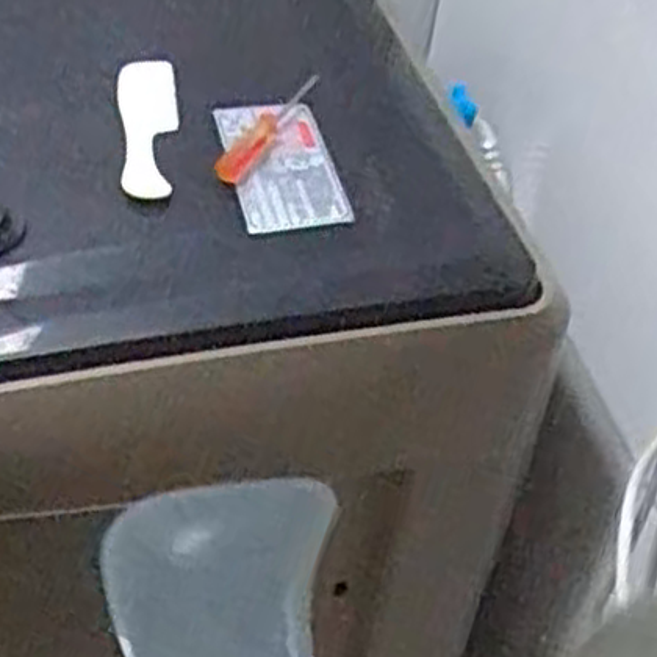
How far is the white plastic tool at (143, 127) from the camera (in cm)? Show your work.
Edge pixels: (145, 60), (152, 201)
Actual span parallel to the image plane: about 8.7 cm
Span in pixels = sqrt((152 - 145)^2 + (201 - 60)^2) = 141 px
Focal length: about 1120 px
Distance = focal length * actual span / span in pixels = 1120 * 8.7 / 141 = 69.1 cm
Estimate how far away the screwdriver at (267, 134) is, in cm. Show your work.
Edge pixels: (217, 178), (319, 78)
Actual span parallel to the image plane: about 8.8 cm
Span in pixels = sqrt((319 - 217)^2 + (178 - 78)^2) = 143 px
Distance = focal length * actual span / span in pixels = 1120 * 8.8 / 143 = 68.9 cm
